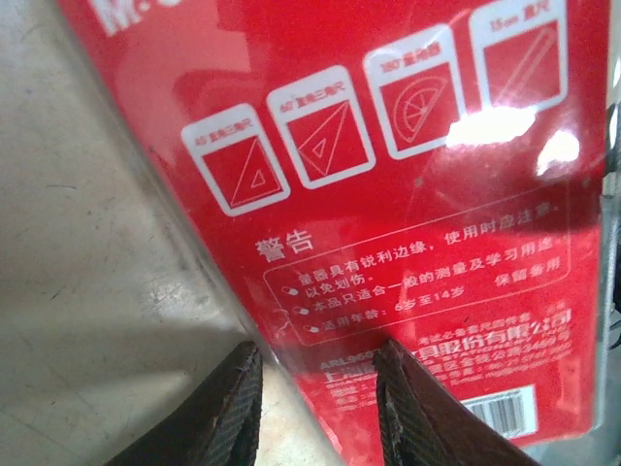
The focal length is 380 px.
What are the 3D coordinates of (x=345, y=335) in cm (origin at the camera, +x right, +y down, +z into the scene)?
(0.9, 2.3, 8.7)

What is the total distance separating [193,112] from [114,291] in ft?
0.130

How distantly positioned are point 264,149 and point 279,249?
0.020 meters

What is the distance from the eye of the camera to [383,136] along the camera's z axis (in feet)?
0.208

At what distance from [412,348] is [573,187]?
1.88 inches

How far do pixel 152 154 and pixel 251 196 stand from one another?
0.018 meters

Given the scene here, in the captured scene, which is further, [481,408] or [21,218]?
[481,408]

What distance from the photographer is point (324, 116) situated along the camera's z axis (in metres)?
0.061

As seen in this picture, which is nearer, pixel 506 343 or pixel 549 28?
pixel 549 28

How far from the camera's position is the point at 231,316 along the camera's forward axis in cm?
8.8

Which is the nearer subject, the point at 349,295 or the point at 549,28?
the point at 549,28

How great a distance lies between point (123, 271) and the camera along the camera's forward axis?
0.075 meters

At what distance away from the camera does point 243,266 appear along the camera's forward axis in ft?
0.249

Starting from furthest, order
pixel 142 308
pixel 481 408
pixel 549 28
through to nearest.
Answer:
1. pixel 481 408
2. pixel 142 308
3. pixel 549 28

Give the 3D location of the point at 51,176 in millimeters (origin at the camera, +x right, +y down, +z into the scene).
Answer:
(-43, -10, 64)

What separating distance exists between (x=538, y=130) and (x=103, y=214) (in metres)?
0.079

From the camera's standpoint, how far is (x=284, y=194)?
0.068 m

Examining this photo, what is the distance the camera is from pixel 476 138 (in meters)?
0.065

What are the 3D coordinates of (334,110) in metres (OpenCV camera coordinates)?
(0.004, -0.020, 0.061)

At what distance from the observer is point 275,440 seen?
0.108 metres

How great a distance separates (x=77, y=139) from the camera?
0.211 feet

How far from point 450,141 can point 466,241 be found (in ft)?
0.070

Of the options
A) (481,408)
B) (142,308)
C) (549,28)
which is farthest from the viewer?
(481,408)
